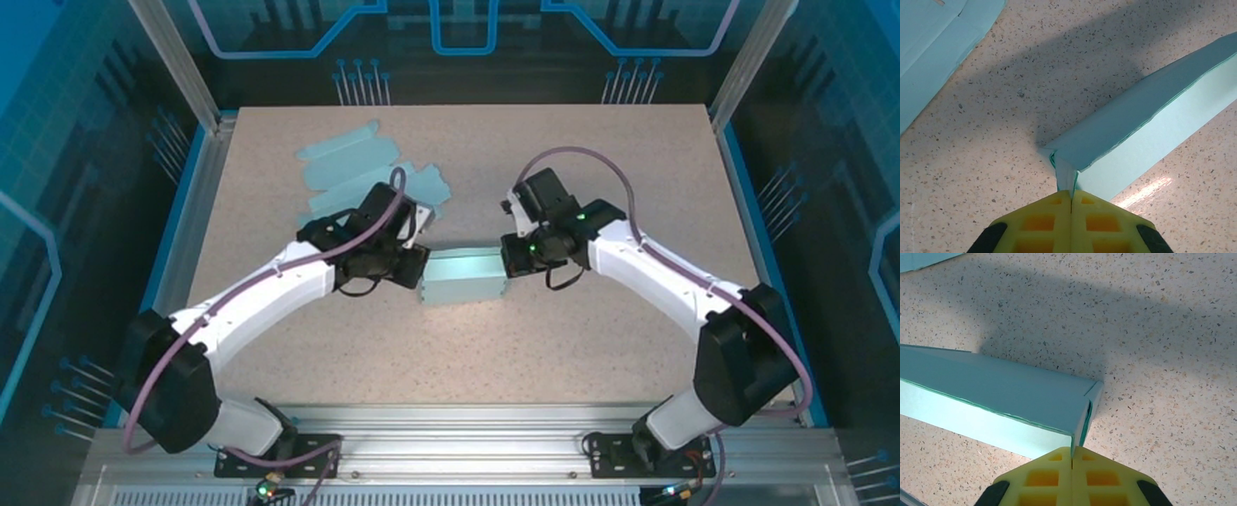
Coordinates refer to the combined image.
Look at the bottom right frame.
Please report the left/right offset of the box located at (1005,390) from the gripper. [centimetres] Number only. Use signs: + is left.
+3.7
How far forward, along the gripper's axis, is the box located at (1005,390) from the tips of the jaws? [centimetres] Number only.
3.2
